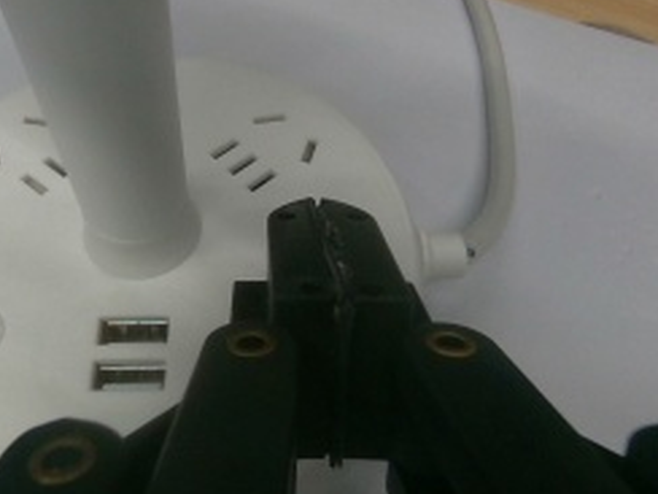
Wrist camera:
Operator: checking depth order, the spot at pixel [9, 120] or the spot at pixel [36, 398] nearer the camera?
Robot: the spot at pixel [36, 398]
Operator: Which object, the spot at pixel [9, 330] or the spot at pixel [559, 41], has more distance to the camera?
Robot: the spot at pixel [559, 41]
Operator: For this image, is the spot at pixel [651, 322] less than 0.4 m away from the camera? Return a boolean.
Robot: true
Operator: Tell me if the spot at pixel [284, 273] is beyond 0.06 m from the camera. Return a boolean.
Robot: true
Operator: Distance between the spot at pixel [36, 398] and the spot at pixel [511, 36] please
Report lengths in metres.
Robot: 0.199 m
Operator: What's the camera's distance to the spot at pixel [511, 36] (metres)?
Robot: 0.221 m
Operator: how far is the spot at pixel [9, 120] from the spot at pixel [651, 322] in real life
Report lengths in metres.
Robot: 0.168 m
